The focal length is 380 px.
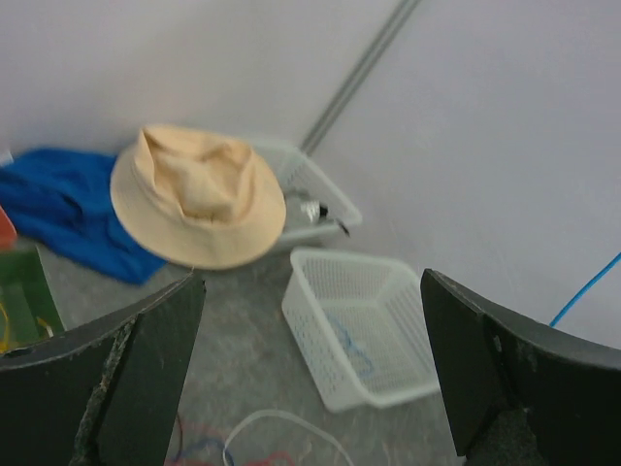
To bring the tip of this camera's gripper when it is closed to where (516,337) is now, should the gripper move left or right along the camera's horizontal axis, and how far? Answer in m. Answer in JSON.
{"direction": "right", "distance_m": 0.045}

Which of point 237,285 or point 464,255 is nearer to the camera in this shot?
point 237,285

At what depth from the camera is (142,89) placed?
1.927ft

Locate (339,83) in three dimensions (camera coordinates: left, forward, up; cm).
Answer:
(-5.3, 86.5, 34.3)

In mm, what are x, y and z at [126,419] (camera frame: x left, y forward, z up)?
(45, 89, -44)

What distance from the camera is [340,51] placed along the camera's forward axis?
2.598ft

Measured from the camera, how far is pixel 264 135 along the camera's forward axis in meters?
0.84

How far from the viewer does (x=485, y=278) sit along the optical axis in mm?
737

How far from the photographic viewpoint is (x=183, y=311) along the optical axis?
127 mm

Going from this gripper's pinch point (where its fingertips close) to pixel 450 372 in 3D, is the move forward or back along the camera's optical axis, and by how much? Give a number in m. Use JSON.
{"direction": "back", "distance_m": 0.031}

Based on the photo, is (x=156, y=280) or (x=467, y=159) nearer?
(x=156, y=280)

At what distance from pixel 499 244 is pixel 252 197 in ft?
1.56

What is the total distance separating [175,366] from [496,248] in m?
0.72

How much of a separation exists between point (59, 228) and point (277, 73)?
0.47 metres

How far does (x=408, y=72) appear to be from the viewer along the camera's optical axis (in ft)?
2.63

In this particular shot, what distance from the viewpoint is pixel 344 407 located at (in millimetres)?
520

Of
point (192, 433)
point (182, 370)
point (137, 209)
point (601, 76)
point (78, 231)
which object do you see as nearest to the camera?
point (182, 370)

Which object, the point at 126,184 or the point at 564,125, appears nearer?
the point at 126,184

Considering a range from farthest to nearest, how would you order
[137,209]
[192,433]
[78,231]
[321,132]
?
[321,132]
[137,209]
[78,231]
[192,433]

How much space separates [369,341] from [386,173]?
0.36 metres

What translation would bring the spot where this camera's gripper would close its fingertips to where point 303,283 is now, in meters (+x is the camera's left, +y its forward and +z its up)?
(0.017, 0.403, -0.053)

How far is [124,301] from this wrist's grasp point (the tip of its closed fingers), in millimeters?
416

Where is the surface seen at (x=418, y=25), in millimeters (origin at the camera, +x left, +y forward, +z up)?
(-213, 784, 434)

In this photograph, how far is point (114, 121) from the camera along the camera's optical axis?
0.60 m

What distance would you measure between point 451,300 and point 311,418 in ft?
1.54

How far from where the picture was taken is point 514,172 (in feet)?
2.29

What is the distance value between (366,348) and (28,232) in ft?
1.79
